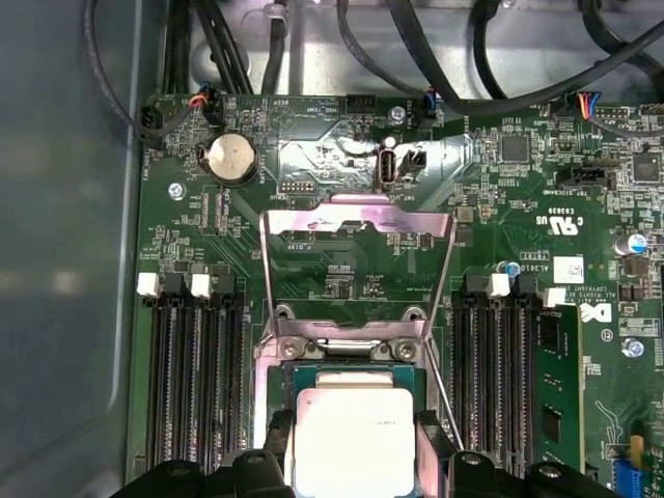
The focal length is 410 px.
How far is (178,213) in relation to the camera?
0.584 feet

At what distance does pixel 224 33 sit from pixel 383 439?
0.190m

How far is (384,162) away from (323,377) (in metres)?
0.090

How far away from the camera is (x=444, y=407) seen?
17.0 cm

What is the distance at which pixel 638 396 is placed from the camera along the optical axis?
0.173 m

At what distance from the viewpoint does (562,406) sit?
0.490 ft

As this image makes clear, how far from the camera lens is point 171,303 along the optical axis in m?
0.168

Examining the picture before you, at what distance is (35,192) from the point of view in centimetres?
12.0

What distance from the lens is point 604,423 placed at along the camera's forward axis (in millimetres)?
172

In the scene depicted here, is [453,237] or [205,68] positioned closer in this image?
[453,237]

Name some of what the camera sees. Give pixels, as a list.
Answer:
- hinged silver load plate [358, 220]

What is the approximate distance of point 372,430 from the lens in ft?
0.486

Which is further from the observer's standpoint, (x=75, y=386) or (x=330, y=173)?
(x=330, y=173)

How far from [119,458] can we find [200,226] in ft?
0.332

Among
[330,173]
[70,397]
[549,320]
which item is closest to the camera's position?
[70,397]

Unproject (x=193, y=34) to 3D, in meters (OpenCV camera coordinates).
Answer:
(-0.068, -0.109, 0.202)

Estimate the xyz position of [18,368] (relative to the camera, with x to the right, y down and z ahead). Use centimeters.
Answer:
(-8.8, 3.2, 11.4)

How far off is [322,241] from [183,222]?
61 millimetres
